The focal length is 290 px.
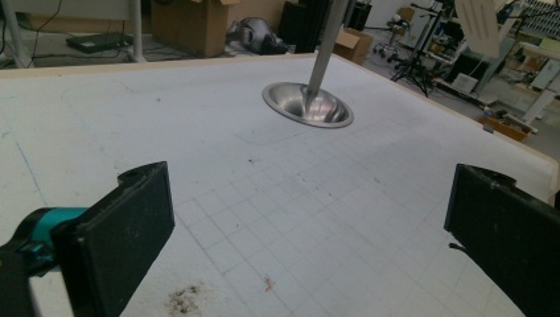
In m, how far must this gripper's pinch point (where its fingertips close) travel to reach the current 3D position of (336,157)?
0.24

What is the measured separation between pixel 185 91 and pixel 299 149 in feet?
0.60

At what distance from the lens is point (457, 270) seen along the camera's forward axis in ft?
0.82

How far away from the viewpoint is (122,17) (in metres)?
1.73

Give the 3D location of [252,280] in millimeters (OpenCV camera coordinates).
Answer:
(-19, 84, 197)

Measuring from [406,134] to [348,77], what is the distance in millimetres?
230

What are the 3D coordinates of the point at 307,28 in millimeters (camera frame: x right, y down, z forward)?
(220, -1072, 2357)

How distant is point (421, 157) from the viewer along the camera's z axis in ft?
1.34

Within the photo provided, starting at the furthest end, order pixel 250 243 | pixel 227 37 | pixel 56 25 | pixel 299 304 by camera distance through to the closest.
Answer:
pixel 227 37 → pixel 56 25 → pixel 250 243 → pixel 299 304

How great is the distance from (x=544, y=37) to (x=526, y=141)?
1206 mm

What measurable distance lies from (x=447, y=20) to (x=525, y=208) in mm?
4000

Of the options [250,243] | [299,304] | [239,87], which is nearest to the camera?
[299,304]

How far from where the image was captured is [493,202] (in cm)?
6.9

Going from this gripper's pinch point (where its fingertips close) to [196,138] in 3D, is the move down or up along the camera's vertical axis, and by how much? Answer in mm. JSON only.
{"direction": "up", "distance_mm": 30}

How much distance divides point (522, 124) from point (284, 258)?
320.2 centimetres

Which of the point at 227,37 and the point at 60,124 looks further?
the point at 227,37

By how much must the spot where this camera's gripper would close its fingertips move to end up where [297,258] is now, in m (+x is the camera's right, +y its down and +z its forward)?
(0.004, 0.070, 0.107)

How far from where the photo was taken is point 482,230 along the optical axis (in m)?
0.07

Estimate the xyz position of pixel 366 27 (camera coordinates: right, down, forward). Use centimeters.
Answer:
(114.4, -174.5, 379.1)

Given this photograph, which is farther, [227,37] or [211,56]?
[227,37]

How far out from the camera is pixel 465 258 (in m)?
0.26

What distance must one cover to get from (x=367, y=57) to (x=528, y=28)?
169.8cm

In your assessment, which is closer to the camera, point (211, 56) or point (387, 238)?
point (387, 238)

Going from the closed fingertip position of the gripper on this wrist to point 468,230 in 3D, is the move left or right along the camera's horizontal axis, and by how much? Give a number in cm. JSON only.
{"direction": "right", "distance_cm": 4.0}

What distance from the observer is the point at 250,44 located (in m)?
2.51

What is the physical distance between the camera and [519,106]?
131.75 inches

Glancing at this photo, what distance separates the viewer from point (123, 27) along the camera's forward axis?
6.530ft
